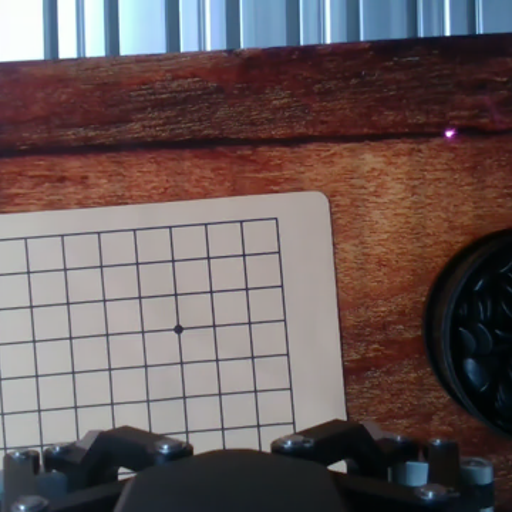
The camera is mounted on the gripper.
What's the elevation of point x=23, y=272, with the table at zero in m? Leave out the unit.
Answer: 0.000
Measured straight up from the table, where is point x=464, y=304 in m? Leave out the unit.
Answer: 0.045
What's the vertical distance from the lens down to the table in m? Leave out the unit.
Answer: 0.426
